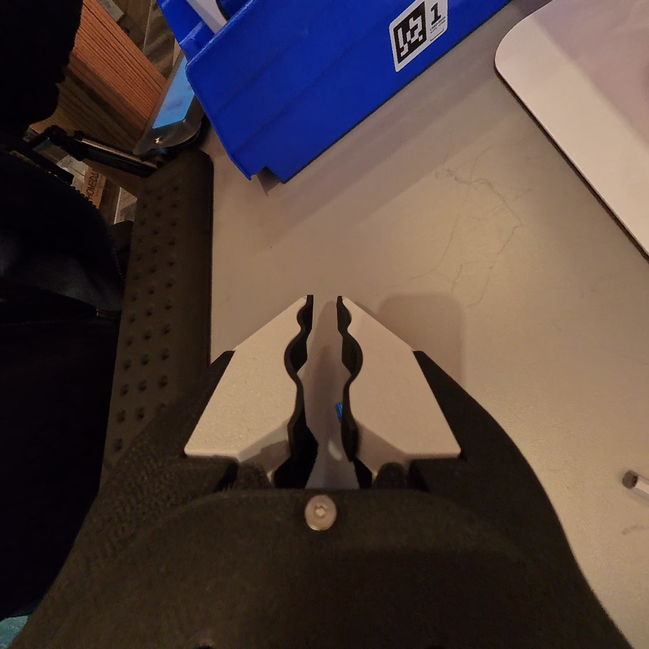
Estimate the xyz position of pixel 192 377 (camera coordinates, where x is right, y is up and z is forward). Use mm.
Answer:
(-102, -41, 211)

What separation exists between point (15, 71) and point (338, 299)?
434 mm

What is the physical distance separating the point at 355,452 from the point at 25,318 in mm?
261

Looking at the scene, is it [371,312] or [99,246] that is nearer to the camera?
[371,312]

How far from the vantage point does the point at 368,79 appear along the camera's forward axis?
0.20 m

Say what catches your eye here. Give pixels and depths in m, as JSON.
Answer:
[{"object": "black perforated plate", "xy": [158, 281], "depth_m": 0.245}, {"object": "white board", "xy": [579, 123], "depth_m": 0.152}, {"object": "black-and-white tag", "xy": [417, 33], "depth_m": 0.184}, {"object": "beige tabletop", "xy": [421, 228], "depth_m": 0.179}]

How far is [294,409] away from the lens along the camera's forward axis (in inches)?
2.88

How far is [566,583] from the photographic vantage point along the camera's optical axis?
45 millimetres

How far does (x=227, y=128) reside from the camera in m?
0.18

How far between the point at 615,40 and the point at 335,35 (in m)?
0.16

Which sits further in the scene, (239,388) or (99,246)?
(99,246)

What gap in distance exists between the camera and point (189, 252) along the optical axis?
0.798 ft

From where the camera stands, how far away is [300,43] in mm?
159

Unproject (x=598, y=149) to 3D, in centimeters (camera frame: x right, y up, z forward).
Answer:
(14.6, 9.3, 14.5)

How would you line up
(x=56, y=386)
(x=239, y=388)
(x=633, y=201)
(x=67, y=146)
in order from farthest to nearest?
(x=67, y=146) > (x=56, y=386) > (x=633, y=201) > (x=239, y=388)

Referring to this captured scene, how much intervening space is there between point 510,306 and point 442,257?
4.7 cm

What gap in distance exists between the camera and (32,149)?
36.4 centimetres

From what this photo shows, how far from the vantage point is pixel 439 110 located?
19.5cm
